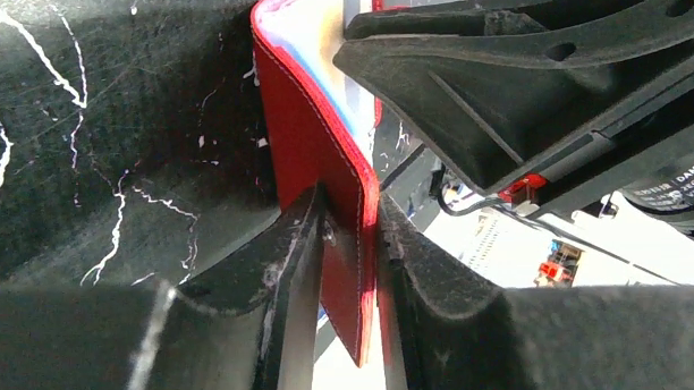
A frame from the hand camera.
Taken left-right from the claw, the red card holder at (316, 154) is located 0.8 cm to the left.
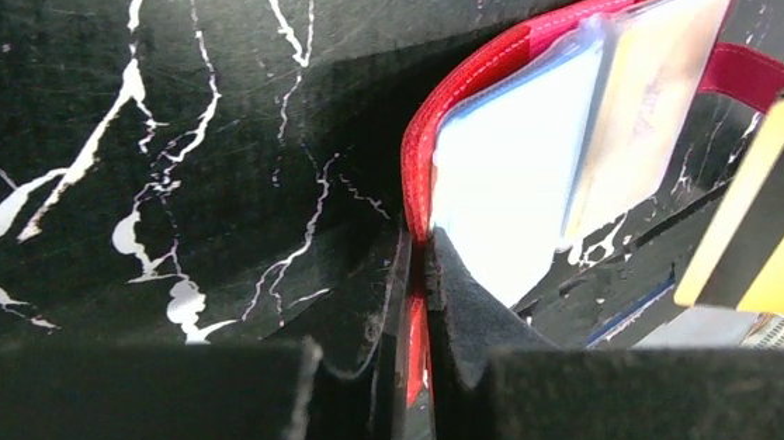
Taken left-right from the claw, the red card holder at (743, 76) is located 12.3 cm to the right.
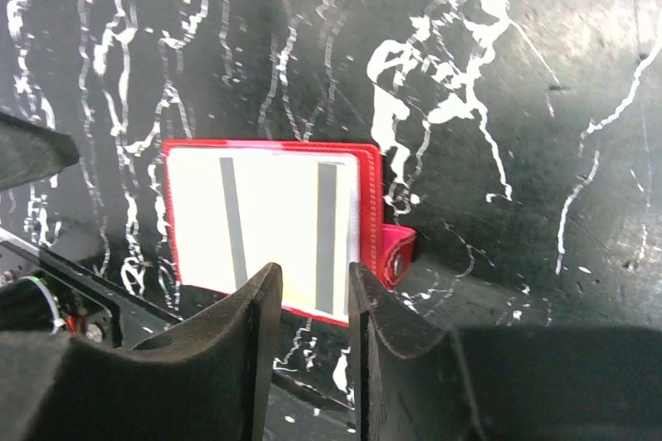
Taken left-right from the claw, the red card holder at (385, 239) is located 3.5 cm to the right.
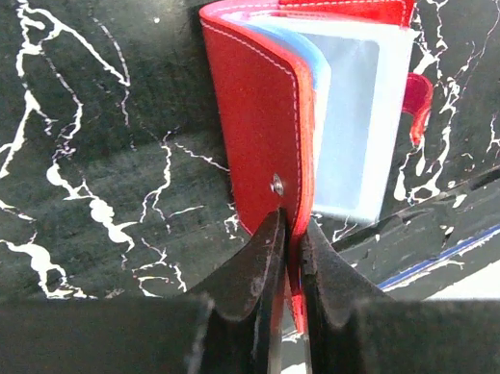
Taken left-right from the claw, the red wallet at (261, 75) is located 0.8 cm to the left.
